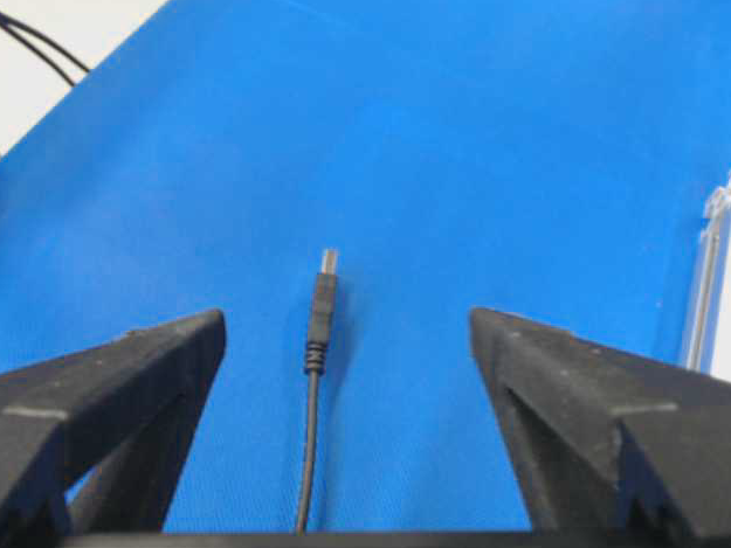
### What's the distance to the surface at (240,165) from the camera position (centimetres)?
~30.4 cm

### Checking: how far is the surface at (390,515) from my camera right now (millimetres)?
~226 mm

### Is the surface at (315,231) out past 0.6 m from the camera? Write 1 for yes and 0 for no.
0

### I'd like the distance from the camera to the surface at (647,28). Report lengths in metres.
~0.393 m

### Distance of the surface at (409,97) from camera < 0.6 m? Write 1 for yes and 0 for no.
1

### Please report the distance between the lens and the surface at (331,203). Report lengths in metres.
~0.296 m

